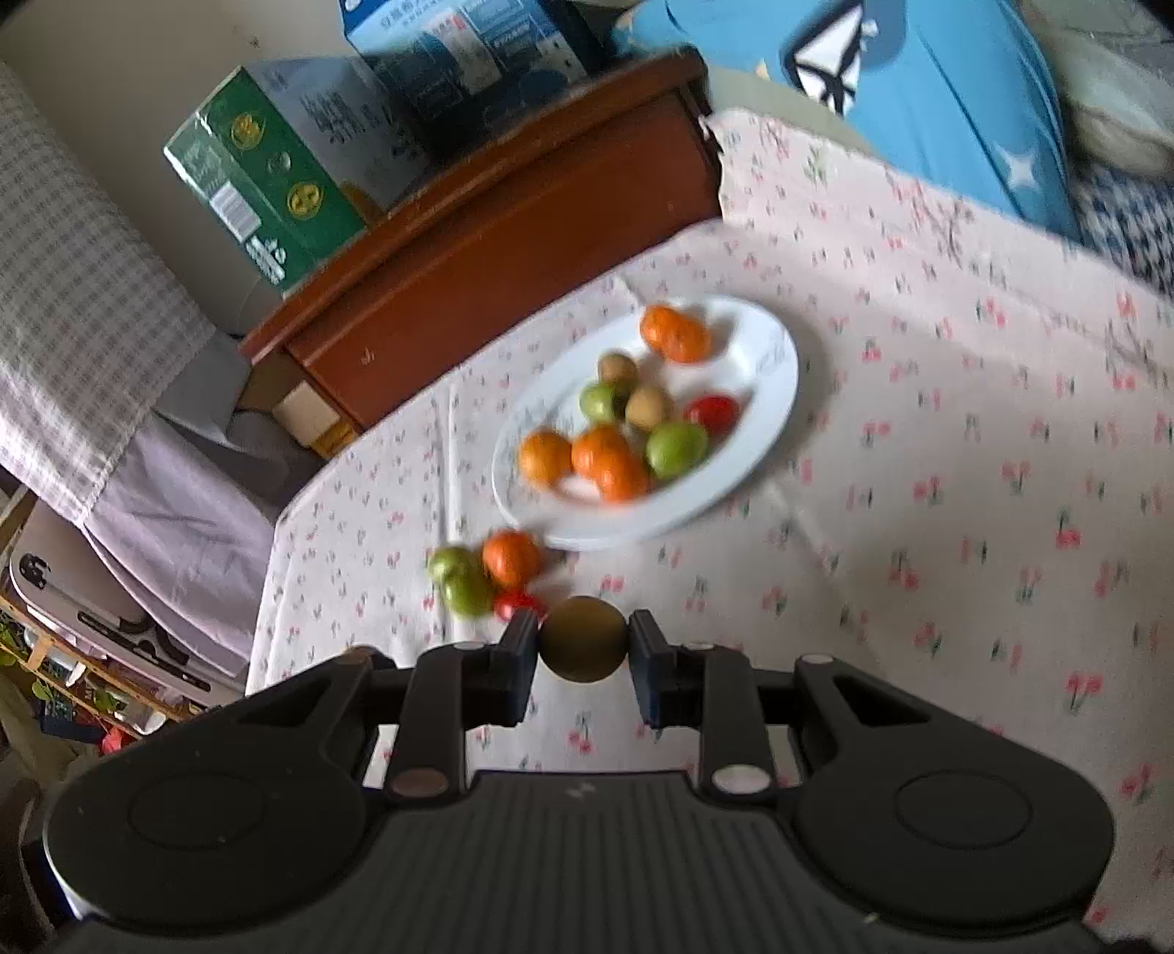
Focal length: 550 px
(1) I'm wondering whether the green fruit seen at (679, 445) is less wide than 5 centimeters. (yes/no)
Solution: yes
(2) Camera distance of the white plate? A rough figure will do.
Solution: approx. 31 centimeters
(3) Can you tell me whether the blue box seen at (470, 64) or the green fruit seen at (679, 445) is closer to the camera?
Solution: the green fruit
